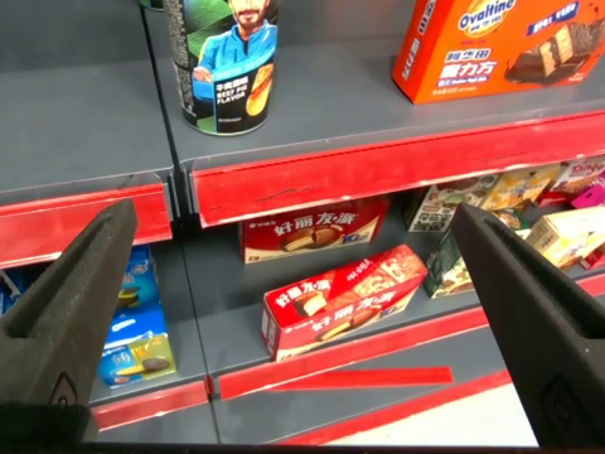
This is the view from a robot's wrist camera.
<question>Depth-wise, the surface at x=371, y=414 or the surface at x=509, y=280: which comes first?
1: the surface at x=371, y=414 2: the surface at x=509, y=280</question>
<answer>2</answer>
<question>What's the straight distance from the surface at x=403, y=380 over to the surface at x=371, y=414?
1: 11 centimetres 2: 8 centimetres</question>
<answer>1</answer>
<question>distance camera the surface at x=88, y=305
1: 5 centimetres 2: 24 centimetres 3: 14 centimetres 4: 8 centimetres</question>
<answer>4</answer>
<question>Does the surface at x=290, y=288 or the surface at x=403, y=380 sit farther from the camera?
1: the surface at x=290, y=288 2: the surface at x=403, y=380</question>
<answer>2</answer>
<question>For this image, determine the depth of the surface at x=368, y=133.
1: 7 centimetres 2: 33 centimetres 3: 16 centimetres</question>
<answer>2</answer>
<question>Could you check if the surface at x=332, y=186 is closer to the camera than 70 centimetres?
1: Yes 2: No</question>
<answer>1</answer>
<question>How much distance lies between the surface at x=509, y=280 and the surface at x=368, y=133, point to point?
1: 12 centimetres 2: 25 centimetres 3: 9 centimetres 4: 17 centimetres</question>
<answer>2</answer>
